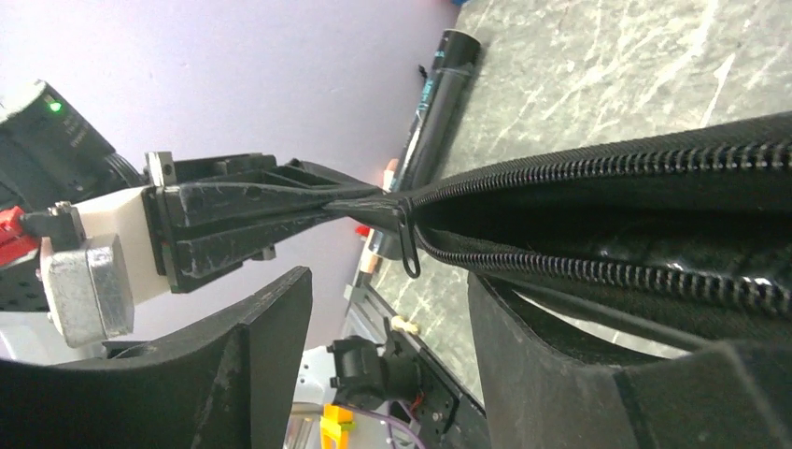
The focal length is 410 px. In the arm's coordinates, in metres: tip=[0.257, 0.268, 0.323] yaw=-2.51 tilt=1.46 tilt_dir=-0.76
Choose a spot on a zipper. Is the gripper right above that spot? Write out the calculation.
Zipper: at (763, 156)
Spot straight below the gripper: (752, 355)
Error right in the picture ≈ 0.108 m
Error up in the picture ≈ -0.013 m (measured parallel to the ground, though from here the point appears above the landing spot)
Picture right, in the arm's axes = (cos(yaw), sin(yaw)) = (cos(-2.51), sin(-2.51)) = (-0.807, -0.590)
Picture up, in the arm's axes = (-sin(yaw), cos(yaw)) = (0.590, -0.807)
Move = error right × picture right + error up × picture up = 0.108 × (-0.807, -0.590) + (-0.013) × (0.590, -0.807) = (-0.095, -0.053) m
New position = tip + move = (0.257, 0.268) + (-0.095, -0.053) = (0.162, 0.215) m
Distance to move = √((-0.095)² + (-0.053)²) = 0.109 m
Lined up (within 0.02 m)? 0.109 ≥ 0.02, so no
